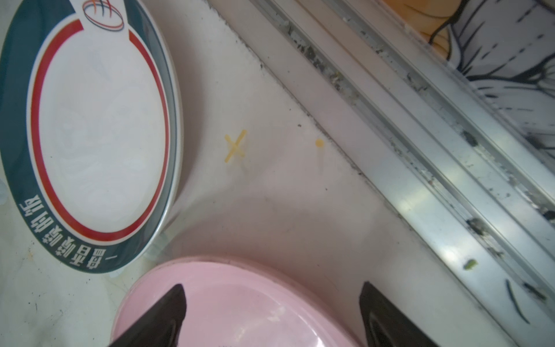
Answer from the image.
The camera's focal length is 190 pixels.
Question: After going 70 mm forward, am I still short of the round teal-banded plate at [91, 104]? True or false?
Answer: True.

Question: Is the pink plate at [245, 308] positioned to the left or right of the gripper in this frame?
Answer: Left.

Question: Ignoring left-right and up-down, how far ahead of the fingers along the gripper's pointing direction is the pink plate at [245, 308] (millimeters)?
Answer: Approximately 25 mm.

Question: Tell me the sideways distance I'd have to cover to line up with the round teal-banded plate at [91, 104]. Measure in millimeters.
Answer: Left 154 mm.

Question: how much up/down does the arm need to go, in the tool frame, to face the pink plate at [245, 308] straight on
Measure in millimeters.
Answer: Down 53 mm.

